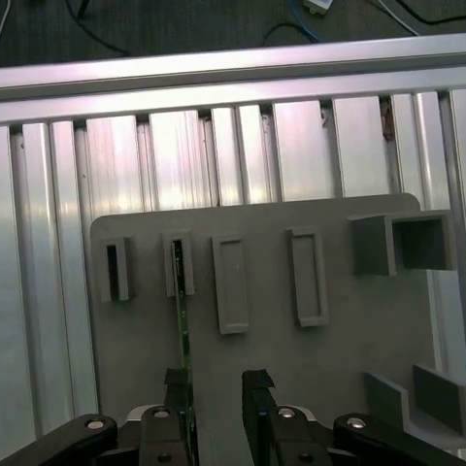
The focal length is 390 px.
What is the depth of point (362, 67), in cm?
25.2
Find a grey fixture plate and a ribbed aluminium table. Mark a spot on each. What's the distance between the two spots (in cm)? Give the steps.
Grey fixture plate: pixel (329, 360), depth ≈ 23.4 cm
Ribbed aluminium table: pixel (0, 292), depth ≈ 23.6 cm
Gap across the image ≈ 20.7 cm
Depth gap = 23.6 - 23.4 = 0.2 cm
Total distance = √(gap across the image² + depth gap²) = √(20.7² + 0.2²) = 20.7 cm
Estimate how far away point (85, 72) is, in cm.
24.2
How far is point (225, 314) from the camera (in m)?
0.223
